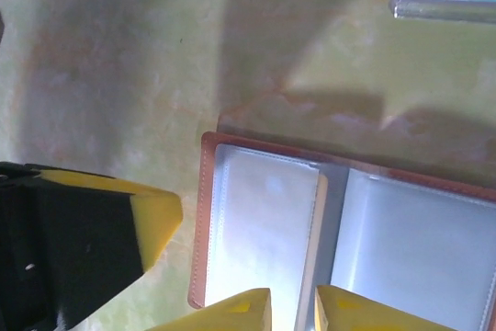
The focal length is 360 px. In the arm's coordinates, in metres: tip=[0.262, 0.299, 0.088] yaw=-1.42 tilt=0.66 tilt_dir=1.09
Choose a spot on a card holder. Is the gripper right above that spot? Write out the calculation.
Card holder: pixel (421, 256)
Spot straight below the gripper: (372, 245)
Gap right in the image ≈ 0.019 m
Gap up in the image ≈ -0.002 m
Image right, in the arm's axes = (cos(yaw), sin(yaw)) = (cos(-1.42), sin(-1.42)) = (0.150, -0.989)
Image up, in the arm's axes = (-sin(yaw), cos(yaw)) = (0.989, 0.150)
Move = gap right · image right + gap up · image up = 0.019 · (0.150, -0.989) + (-0.002) · (0.989, 0.150) = (0.001, -0.019) m
Target = tip + move = (0.262, 0.299) + (0.001, -0.019) = (0.263, 0.280) m
Distance to move = √(0.001² + (-0.019)²) = 0.019 m
Lined up (within 0.02 m)? 0.019 < 0.02, so yes
